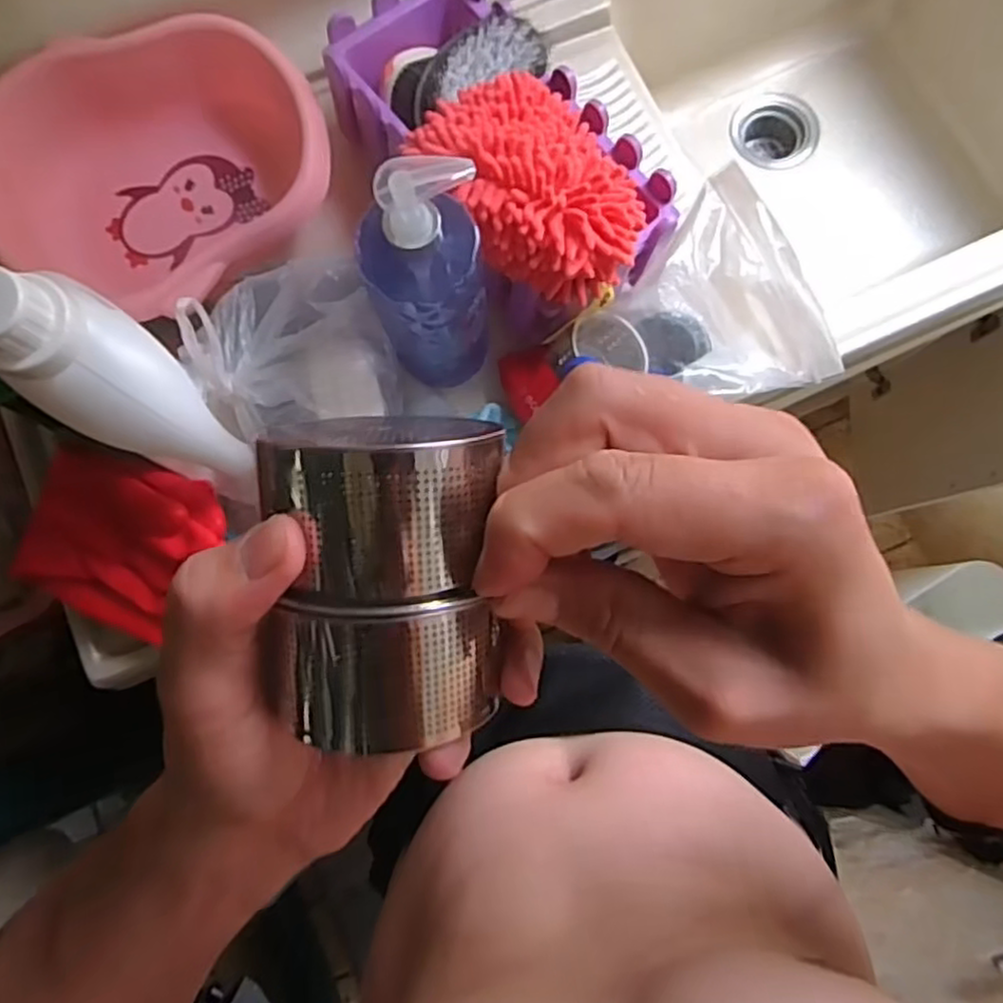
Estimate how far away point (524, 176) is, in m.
0.492
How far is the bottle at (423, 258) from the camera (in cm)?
50.9
